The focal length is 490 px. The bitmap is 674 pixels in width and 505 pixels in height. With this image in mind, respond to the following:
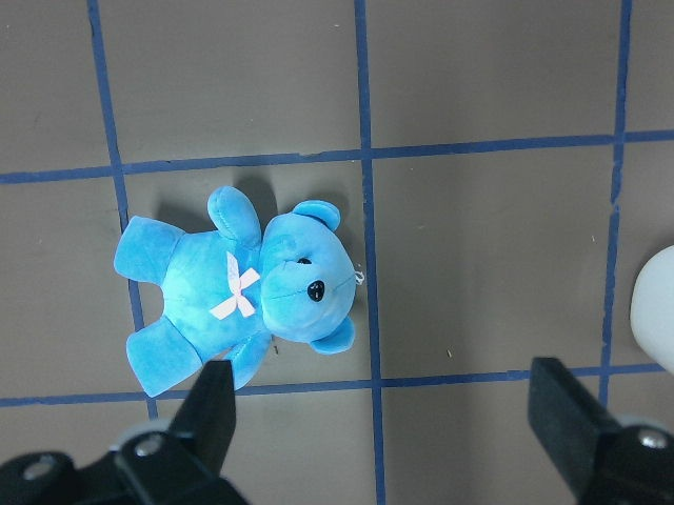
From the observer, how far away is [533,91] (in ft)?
1.488

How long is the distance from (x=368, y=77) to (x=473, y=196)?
149 mm

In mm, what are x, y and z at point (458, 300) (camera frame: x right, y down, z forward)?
(115, 48, 481)

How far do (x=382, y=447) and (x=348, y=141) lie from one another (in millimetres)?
311

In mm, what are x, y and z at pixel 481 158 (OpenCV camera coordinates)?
(133, -89, 462)

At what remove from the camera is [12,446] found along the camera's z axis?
0.500 m

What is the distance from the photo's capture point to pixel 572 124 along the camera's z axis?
0.458 metres

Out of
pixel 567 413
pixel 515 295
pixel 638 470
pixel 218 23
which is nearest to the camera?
pixel 638 470

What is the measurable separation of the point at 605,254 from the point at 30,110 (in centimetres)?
56.6

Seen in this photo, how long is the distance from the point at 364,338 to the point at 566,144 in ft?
0.878

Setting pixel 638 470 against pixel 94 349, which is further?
pixel 94 349

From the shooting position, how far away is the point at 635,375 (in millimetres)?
492

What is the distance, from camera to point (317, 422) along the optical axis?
19.57 inches

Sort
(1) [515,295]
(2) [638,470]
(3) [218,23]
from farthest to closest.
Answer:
(1) [515,295] → (3) [218,23] → (2) [638,470]

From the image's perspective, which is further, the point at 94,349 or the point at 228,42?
the point at 94,349

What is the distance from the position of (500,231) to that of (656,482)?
1.297 feet

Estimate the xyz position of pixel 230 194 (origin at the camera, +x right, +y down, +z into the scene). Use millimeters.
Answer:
(-92, -48, 403)

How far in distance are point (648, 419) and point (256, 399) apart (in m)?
0.403

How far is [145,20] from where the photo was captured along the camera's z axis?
44.3cm

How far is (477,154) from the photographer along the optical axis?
461 mm

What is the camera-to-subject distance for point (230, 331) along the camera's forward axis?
416 mm

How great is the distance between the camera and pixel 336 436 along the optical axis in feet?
1.638
